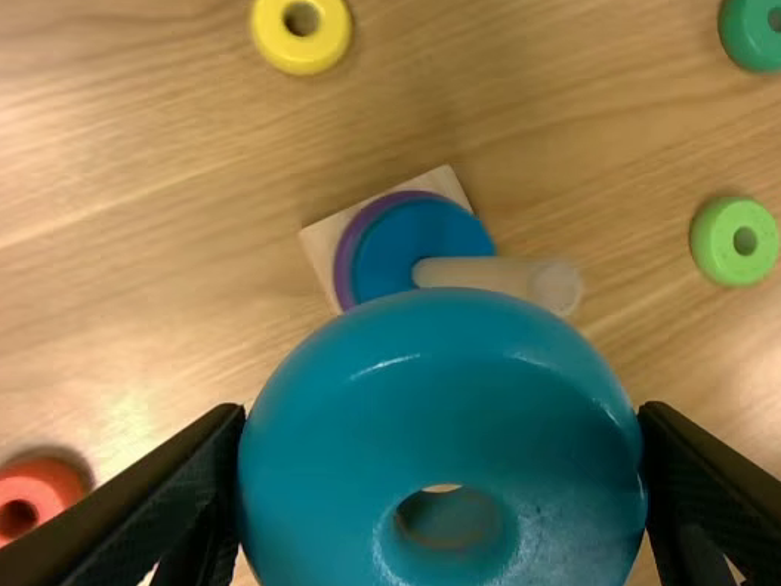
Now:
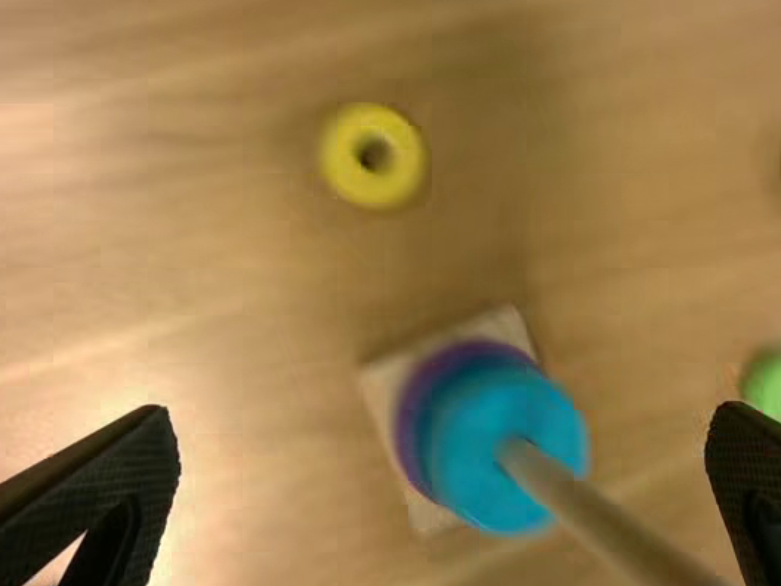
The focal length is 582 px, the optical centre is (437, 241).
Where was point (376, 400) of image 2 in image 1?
[316, 253]
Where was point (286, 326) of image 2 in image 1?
[232, 194]
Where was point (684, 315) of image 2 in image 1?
[624, 170]
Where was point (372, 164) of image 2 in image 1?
[300, 30]
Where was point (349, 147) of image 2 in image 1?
[277, 14]
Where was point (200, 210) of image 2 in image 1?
[140, 89]
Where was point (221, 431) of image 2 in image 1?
[180, 293]
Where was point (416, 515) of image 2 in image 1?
hidden
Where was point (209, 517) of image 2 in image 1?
[177, 371]
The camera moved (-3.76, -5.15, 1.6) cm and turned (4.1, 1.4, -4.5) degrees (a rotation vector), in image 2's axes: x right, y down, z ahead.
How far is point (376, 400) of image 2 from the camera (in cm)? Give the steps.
Same point in image 1: (316, 253)
Lens distortion: small
With the camera's turn undone = (316, 253) rotated by (-4.1, -1.4, 4.5) degrees = (298, 285)
Parallax in y = 285 - 400 = -115 px
Pixels from centre = 285 - 241 = 44 px
Depth = (focal length · move down - pixels from centre · move ahead) / parallax = (582 · (-5.15) - 44 · 1.6) / (-115) = (-2997.3 - 70.4) / (-115) = -3067.7 / (-115) = 26.7 cm
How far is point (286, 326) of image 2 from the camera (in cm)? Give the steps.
Same point in image 1: (232, 194)
Lens distortion: small
With the camera's turn undone = (232, 194) rotated by (-4.1, -1.4, 4.5) degrees = (220, 219)
Parallax in y = 219 - 326 = -107 px
Pixels from centre = 219 - 241 = -22 px
Depth = (focal length · move down - pixels from centre · move ahead) / parallax = (582 · (-5.15) - (-22) · 1.6) / (-107) = (-2997.3 - (-35.2)) / (-107) = -2962.1 / (-107) = 27.7 cm
